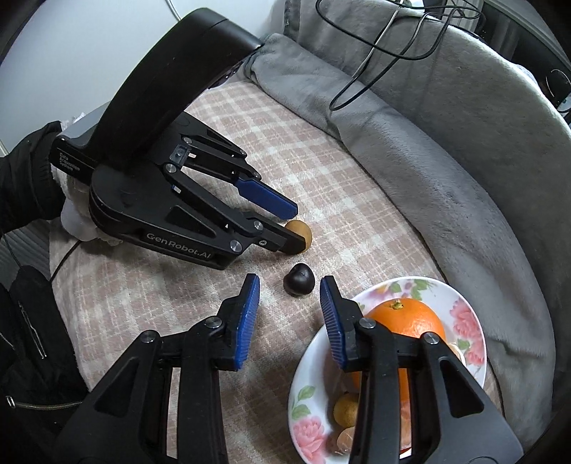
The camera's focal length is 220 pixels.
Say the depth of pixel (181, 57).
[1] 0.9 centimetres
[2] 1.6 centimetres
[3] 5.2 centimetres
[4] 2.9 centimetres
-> 3
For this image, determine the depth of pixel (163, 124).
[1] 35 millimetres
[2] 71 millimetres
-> 2
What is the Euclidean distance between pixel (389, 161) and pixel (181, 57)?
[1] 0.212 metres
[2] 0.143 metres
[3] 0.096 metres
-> 1
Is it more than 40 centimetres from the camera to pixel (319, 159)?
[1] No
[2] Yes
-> 1
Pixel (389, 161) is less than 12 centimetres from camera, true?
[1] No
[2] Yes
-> 1
